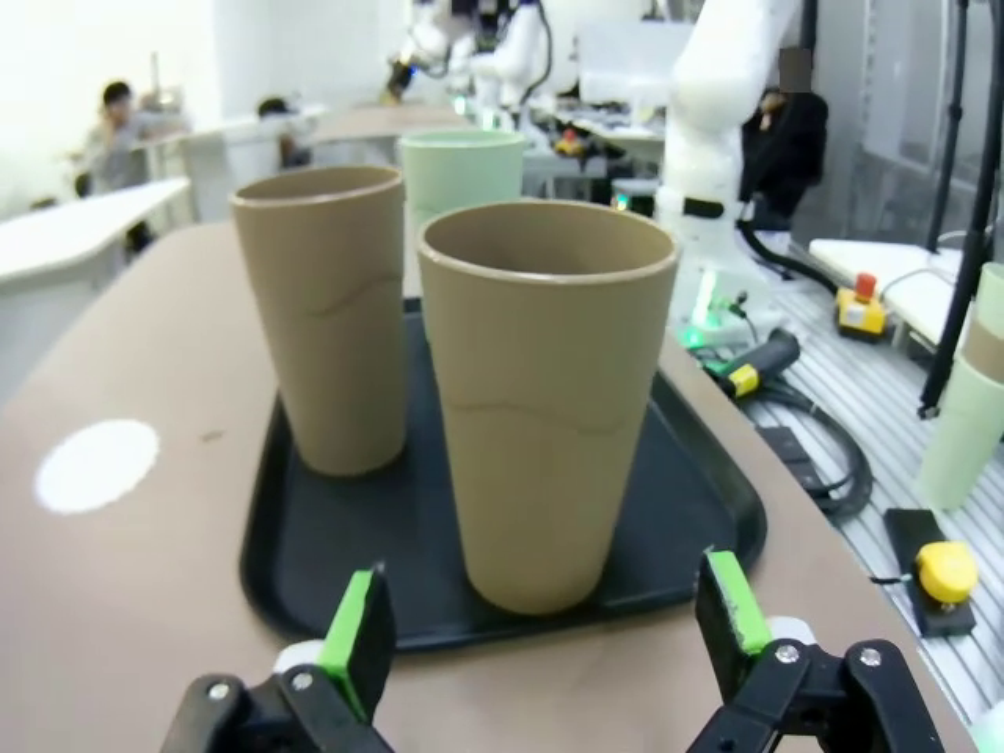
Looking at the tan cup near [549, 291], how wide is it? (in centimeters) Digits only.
6.9
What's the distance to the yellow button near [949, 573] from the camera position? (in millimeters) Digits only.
359
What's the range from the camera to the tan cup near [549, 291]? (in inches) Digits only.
5.9
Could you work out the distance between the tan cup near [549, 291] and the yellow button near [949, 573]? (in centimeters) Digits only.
46.2
